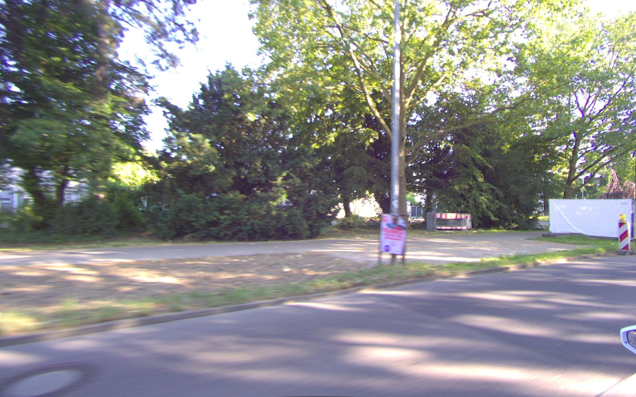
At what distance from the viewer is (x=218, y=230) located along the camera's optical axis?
1320 cm

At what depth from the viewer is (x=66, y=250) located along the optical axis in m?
11.9

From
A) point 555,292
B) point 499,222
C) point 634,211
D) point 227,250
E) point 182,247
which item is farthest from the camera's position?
point 499,222

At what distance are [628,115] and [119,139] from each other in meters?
33.9

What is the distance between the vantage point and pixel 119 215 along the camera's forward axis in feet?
50.1

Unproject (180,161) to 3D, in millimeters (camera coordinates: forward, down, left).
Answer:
(12735, -1488, 5458)

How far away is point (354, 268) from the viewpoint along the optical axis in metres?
8.64

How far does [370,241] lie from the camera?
15194 millimetres

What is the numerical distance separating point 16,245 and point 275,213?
375 inches

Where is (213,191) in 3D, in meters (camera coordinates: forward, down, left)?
(13.31, -0.37, 4.38)

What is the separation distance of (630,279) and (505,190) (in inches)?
670

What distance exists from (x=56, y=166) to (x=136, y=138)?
3473 mm

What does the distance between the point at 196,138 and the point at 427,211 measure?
51.0 ft

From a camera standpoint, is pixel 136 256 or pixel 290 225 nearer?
pixel 136 256

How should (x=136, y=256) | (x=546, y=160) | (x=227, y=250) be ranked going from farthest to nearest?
(x=546, y=160) > (x=227, y=250) > (x=136, y=256)

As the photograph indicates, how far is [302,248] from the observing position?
12.1 meters

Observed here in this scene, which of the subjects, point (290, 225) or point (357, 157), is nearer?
point (290, 225)

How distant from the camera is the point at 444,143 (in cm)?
2297

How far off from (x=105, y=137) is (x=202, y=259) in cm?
676

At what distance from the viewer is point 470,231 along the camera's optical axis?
21504 mm

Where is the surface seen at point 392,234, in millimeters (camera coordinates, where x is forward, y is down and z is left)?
(7504, 732, -1663)

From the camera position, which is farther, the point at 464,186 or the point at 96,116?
the point at 464,186

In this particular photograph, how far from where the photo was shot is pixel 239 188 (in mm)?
15589
